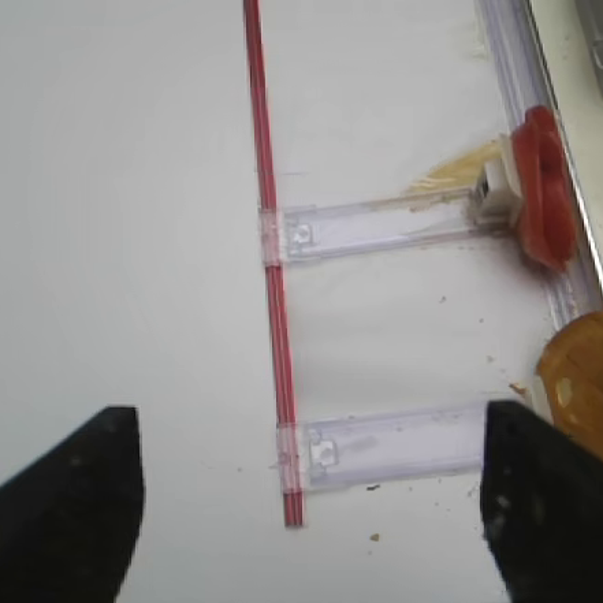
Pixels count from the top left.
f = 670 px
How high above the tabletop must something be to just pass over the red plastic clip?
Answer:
6.5cm
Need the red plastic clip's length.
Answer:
8.6cm
